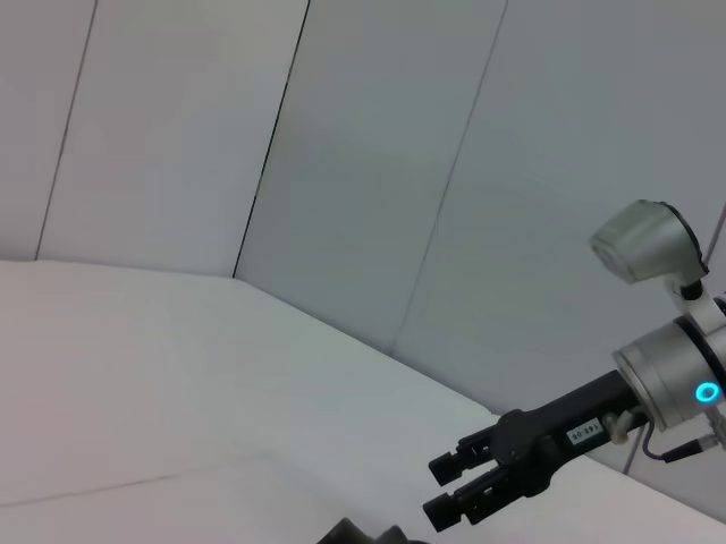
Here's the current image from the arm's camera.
camera range to pixel column 406, row 247 ... 111 cm
distant one of pixel column 525, row 87, pixel column 264, row 389 ... pixel column 525, row 87
camera depth of pixel column 554, row 121 ... 98 cm
